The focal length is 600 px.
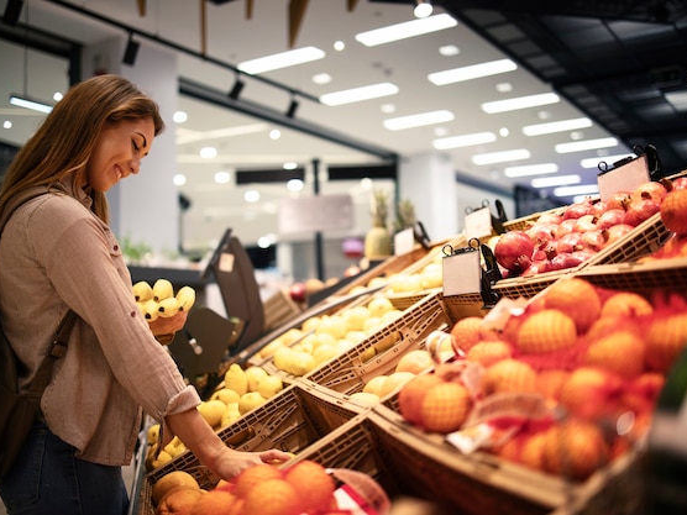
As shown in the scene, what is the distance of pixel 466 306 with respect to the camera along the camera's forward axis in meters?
1.93

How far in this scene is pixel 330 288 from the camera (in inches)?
158

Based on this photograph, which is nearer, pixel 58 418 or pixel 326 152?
pixel 58 418

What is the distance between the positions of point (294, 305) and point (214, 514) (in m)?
3.53

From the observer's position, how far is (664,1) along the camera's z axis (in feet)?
17.7

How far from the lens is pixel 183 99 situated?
912 centimetres

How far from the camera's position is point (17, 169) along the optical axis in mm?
1408

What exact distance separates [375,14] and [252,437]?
6.05m

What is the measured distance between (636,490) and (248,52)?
801 centimetres

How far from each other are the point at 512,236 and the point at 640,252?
1.45ft

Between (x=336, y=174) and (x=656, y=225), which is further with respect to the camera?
(x=336, y=174)

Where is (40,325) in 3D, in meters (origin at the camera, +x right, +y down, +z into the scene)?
(-0.66, 0.15, 1.29)

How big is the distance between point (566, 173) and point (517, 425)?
1481 centimetres

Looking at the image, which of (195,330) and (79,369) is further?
(195,330)

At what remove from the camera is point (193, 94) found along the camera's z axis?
8.91 meters

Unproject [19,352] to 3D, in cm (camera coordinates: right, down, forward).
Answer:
(-71, 21, 130)

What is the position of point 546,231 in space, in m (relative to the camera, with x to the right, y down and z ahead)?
(0.68, -0.09, 2.02)

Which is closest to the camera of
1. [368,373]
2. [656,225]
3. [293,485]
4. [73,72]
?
[293,485]

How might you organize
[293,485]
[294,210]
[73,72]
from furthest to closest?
1. [294,210]
2. [73,72]
3. [293,485]

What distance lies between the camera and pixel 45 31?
7103mm

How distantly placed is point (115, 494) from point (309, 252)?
21881 mm

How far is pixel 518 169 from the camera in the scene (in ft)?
48.6

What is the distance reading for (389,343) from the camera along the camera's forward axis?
2.10 m
